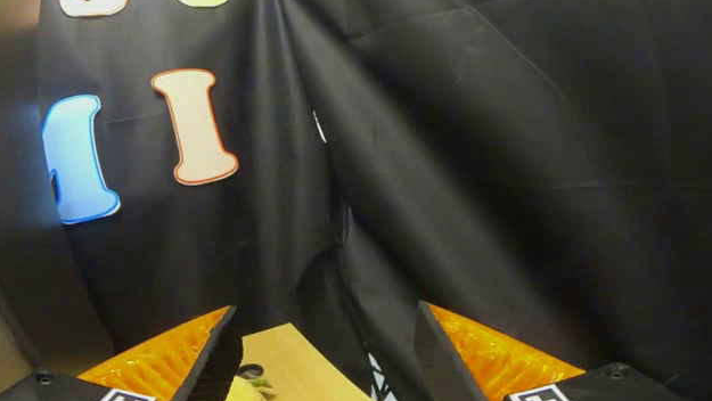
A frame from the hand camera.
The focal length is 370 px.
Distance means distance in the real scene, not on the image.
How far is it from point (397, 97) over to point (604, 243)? 51.5 centimeters
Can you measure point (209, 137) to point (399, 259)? 54.6 centimeters
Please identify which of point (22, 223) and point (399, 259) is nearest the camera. Point (22, 223)
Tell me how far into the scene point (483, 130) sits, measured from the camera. 58.7 centimeters
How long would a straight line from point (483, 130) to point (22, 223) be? 68.4 centimeters
